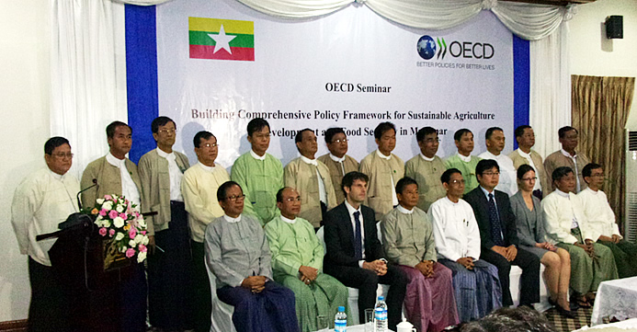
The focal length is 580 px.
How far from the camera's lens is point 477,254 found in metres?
5.31

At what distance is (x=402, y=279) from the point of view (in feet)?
15.6

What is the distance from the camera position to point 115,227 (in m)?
3.75

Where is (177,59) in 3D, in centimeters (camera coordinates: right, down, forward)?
(-132, -100, 539)

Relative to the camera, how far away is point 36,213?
435 cm

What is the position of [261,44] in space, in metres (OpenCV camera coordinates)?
(-0.57, -1.21, 5.75)

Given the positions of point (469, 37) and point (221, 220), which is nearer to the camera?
point (221, 220)

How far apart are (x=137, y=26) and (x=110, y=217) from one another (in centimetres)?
224

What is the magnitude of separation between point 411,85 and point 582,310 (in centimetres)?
290

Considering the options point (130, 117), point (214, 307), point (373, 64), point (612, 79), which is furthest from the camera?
point (612, 79)

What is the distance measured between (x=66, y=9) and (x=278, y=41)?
6.45 ft

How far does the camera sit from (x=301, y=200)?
17.2ft

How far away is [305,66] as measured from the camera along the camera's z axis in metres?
5.96

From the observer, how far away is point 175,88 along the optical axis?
212 inches

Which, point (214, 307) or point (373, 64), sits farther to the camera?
point (373, 64)

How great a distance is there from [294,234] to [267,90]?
5.59 feet

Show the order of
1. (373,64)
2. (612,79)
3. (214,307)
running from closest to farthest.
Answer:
(214,307)
(373,64)
(612,79)

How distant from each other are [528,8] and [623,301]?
13.9 ft

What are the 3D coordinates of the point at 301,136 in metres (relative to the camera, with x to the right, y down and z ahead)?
(-0.16, -0.28, 5.43)

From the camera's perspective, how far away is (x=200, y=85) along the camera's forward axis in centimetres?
550

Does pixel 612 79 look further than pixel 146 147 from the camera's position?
Yes

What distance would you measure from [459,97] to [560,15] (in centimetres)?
181

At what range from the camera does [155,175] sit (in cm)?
490
